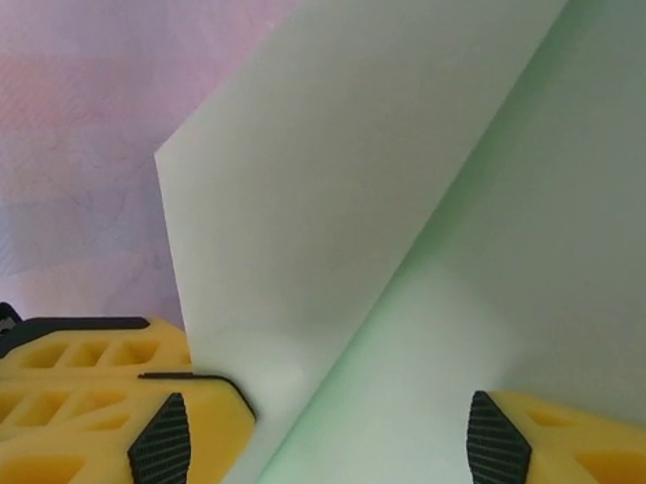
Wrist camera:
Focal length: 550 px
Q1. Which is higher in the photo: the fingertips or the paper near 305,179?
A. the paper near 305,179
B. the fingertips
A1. A

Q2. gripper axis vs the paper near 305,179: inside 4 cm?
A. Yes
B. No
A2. A

